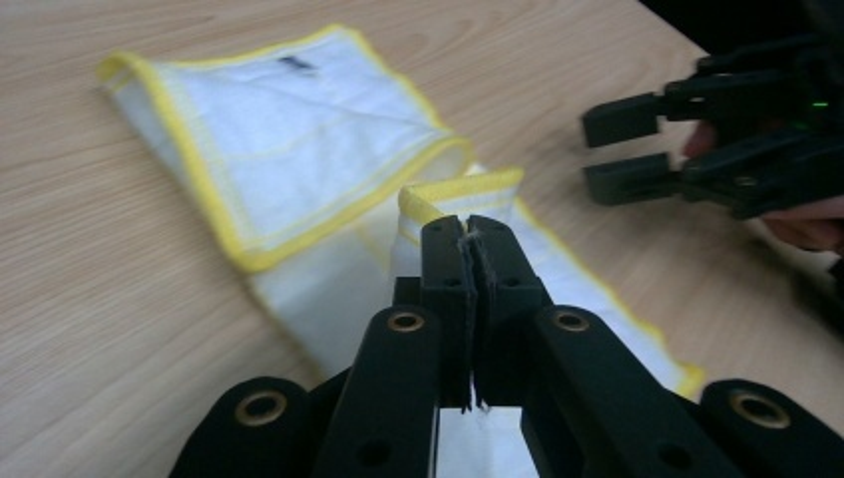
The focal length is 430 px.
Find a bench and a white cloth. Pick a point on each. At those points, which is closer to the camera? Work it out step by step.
Bench: pixel (120, 329), depth: about 15.0 cm
White cloth: pixel (289, 158), depth: about 18.1 cm
Comparison: 15.0 < 18.1
Closer: bench
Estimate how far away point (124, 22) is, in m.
0.226
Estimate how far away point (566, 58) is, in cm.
33.1
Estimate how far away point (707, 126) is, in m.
0.233
